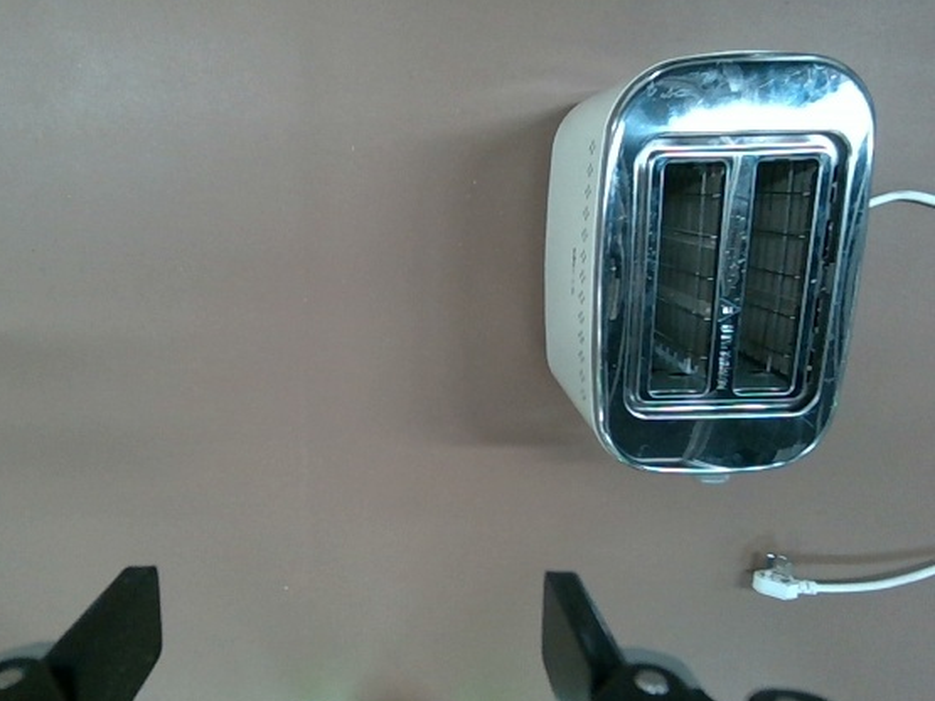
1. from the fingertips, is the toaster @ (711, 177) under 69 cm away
yes
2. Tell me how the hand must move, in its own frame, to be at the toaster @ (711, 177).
right by 19.8 cm / up by 13.4 cm / forward by 23.6 cm
